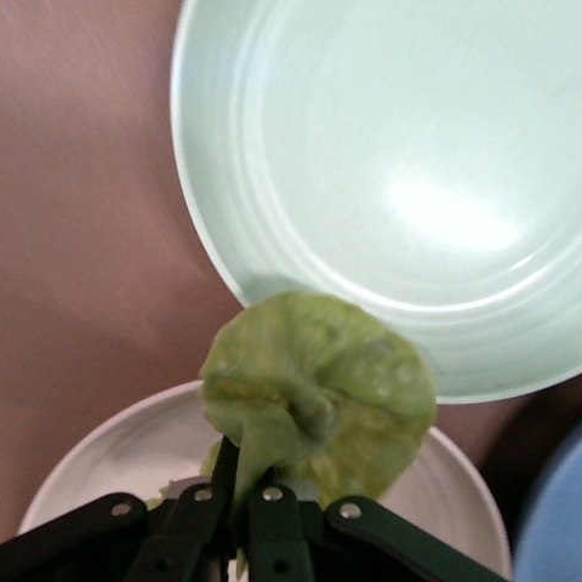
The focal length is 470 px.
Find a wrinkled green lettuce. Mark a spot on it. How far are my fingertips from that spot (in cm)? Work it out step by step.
Where the fingertips would meet: pixel (249, 473), depth ≈ 16.4 cm
Wrinkled green lettuce: pixel (321, 397), depth ≈ 14.8 cm
Forward = object depth - fingertip depth = 14.8 - 16.4 = -1.6 cm
Right of the fingertips ≈ 2.4 cm
Down from the fingertips ≈ -3.0 cm
Total distance = √(forward² + right² + down²) = √((-1.6)² + 2.4² + (-3.0)²) = 4.2 cm
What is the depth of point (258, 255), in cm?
17.0
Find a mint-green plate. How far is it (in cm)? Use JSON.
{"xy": [443, 164], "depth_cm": 17.5}
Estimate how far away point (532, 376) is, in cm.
17.4
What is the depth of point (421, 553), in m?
0.097
